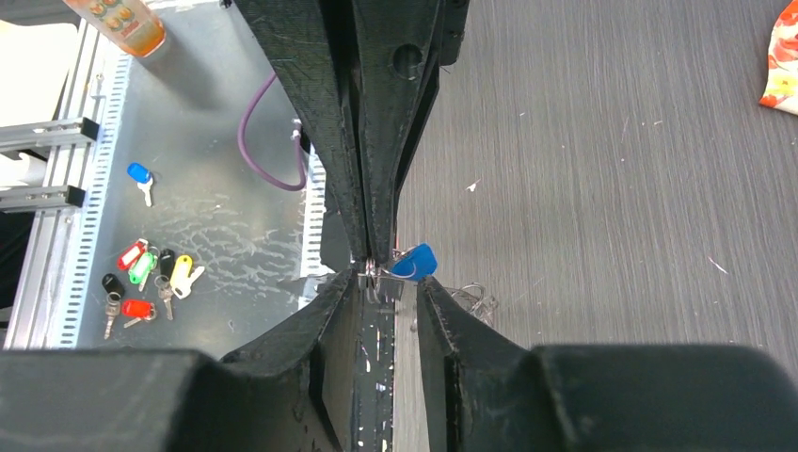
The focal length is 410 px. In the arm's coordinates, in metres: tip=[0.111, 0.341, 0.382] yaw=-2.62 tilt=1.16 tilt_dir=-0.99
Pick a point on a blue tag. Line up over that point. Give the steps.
Blue tag: at (417, 264)
Where the gripper would land: (435, 327)
Gap right in the image: about 0.010 m, ignoring height (the point only appears left of the landing spot because of the viewpoint)
Gap up in the image: about 0.011 m
Image right, in the arm's axes = (cos(yaw), sin(yaw)) = (cos(-2.62), sin(-2.62)) = (-0.867, -0.498)
Image up, in the arm's axes = (-sin(yaw), cos(yaw)) = (0.498, -0.867)
Move = gap right * image right + gap up * image up = 0.010 * (-0.867, -0.498) + 0.011 * (0.498, -0.867) = (-0.003, -0.015) m
New position = tip + move = (0.111, 0.341) + (-0.003, -0.015) = (0.108, 0.326) m
Length of the move = sqrt((-0.003)^2 + (-0.015)^2) = 0.015 m
Lined up already (within 0.02 m)? 0.015 < 0.02, so yes
